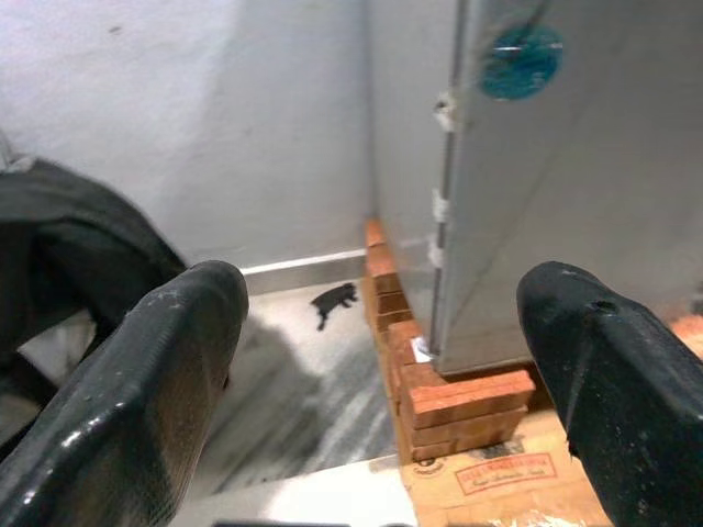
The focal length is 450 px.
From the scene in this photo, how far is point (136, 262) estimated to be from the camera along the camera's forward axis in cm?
57.5

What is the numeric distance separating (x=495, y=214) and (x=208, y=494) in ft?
2.317

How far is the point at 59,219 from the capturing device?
49.5 centimetres

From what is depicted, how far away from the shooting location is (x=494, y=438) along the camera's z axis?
81.2 centimetres

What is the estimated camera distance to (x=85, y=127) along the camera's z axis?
82.1 centimetres

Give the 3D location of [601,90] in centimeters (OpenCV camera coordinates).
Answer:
(22.9, -16.0, 41.4)

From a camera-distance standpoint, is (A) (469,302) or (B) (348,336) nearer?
(A) (469,302)

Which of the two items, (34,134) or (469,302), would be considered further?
(34,134)

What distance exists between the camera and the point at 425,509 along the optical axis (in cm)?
76.5

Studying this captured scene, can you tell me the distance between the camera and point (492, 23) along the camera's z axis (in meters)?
0.359

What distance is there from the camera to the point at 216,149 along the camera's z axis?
2.907ft

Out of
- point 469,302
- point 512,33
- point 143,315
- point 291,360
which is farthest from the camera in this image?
point 291,360

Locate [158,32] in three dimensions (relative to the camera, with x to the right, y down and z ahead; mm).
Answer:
(-326, -385, 743)

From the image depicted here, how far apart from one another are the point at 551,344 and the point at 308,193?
92.2 cm

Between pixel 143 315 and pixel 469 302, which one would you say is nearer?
pixel 143 315

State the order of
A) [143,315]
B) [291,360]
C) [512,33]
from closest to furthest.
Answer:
[143,315]
[512,33]
[291,360]

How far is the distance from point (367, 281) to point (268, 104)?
1.445ft

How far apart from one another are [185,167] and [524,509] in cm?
88.6

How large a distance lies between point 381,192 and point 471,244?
412mm

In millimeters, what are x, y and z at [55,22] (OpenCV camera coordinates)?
(-474, -382, 710)

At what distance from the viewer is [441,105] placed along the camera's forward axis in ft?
1.505

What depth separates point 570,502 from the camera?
0.758 meters

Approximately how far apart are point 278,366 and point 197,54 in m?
0.633
